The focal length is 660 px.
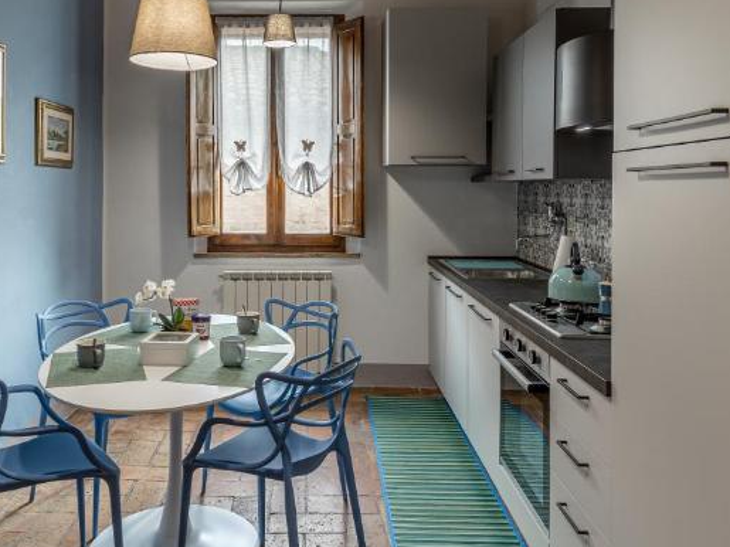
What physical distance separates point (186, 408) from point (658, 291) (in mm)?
1315

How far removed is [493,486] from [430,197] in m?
1.97

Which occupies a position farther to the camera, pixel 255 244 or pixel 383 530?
pixel 255 244

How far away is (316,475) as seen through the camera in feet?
10.8

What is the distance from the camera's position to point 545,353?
7.59ft

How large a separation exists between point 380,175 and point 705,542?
10.9ft

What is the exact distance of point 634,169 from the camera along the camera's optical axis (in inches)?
64.9

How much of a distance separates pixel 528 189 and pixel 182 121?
2372 mm

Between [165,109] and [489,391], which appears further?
[165,109]

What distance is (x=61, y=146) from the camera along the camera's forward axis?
3.64 meters

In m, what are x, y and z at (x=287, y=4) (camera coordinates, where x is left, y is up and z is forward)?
(0.54, 1.86, 4.33)

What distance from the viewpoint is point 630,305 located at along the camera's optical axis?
5.60 feet

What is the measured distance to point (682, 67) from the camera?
1412 mm

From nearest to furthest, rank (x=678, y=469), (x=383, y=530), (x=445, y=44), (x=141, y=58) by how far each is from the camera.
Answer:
(x=678, y=469) → (x=141, y=58) → (x=383, y=530) → (x=445, y=44)

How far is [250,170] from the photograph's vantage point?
4.44 m

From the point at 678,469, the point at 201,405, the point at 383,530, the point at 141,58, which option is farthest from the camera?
the point at 383,530

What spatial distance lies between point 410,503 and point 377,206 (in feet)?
6.81

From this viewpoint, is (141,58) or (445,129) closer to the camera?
(141,58)

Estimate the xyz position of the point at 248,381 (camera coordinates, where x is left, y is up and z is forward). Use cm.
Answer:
(39, -35, 219)

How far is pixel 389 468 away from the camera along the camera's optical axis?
3.39 metres

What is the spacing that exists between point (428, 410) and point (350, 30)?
2.50m

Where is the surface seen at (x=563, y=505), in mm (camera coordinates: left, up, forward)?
(-602, -711, 2239)

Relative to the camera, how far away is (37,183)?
3.37 meters
